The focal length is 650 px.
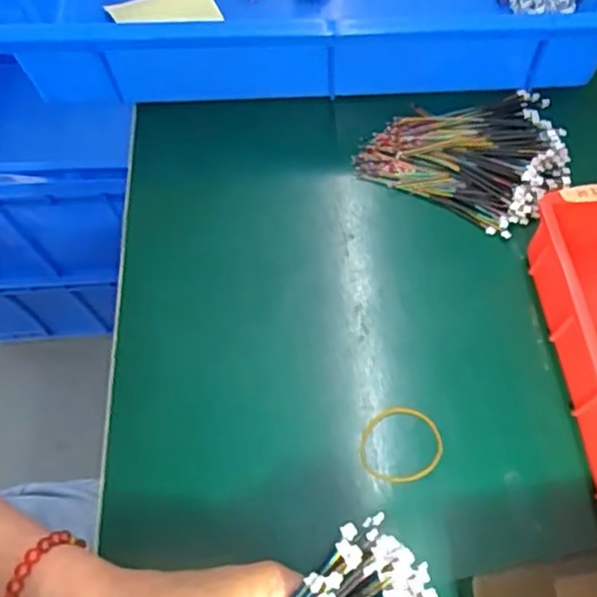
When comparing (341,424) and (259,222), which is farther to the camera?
(259,222)

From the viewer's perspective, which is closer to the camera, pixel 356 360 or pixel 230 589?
pixel 230 589

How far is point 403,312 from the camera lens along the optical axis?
0.41m

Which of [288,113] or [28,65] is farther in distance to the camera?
[288,113]

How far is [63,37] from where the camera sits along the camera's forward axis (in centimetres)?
40.9

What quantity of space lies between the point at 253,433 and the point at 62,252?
27.49 inches

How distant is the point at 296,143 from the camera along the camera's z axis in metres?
0.48

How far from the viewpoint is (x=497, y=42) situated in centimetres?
42.9

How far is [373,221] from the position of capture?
44.4cm

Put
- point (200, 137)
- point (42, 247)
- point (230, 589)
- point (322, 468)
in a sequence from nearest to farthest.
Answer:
point (230, 589), point (322, 468), point (200, 137), point (42, 247)

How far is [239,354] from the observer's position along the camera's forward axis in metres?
0.41

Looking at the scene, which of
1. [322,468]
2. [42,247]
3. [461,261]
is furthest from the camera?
[42,247]

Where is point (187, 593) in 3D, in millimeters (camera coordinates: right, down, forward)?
(-43, 121, 284)

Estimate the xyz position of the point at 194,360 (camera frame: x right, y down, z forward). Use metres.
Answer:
(-0.060, 0.037, 0.409)

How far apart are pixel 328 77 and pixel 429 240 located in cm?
14.1

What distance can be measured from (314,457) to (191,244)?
0.16m

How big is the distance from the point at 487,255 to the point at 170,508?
0.25 meters

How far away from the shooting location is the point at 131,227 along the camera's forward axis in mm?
444

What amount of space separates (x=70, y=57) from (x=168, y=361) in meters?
0.20

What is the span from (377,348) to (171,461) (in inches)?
5.24

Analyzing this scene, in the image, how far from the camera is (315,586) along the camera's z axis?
28.8 centimetres

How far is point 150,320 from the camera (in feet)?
1.38

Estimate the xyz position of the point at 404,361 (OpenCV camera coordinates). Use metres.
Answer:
(0.067, 0.039, 0.399)
